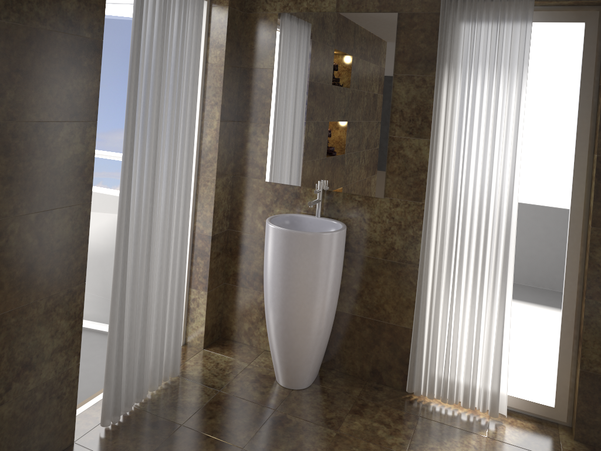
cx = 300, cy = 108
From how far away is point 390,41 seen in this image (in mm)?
2939

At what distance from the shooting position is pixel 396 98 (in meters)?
2.92

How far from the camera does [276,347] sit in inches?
109

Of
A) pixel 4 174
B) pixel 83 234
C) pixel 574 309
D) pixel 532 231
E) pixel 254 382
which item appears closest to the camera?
pixel 4 174

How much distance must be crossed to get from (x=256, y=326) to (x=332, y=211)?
928mm

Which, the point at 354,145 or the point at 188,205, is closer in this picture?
the point at 188,205

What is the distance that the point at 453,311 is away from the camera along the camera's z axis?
2765 mm

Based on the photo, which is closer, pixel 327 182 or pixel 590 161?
pixel 590 161

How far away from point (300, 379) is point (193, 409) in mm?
584

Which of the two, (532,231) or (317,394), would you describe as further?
(532,231)

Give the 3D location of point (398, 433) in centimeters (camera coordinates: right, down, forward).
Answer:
(48, 159, 248)

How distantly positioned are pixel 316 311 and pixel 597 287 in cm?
141

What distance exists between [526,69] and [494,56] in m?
0.17

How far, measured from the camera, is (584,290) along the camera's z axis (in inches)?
101

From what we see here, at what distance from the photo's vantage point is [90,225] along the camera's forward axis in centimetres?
336

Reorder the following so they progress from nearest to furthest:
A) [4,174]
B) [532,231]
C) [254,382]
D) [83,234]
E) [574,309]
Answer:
[4,174]
[83,234]
[574,309]
[254,382]
[532,231]

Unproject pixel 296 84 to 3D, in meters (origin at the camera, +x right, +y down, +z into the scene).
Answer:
(-0.02, -0.15, 3.17)

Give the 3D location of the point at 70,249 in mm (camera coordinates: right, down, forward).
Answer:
(-976, 595, 2149)

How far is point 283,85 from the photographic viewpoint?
10.5 feet

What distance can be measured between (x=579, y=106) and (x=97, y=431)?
284cm

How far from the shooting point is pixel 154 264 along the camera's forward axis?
2.61m

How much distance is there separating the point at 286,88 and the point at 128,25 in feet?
3.69

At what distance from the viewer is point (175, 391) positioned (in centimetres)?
269
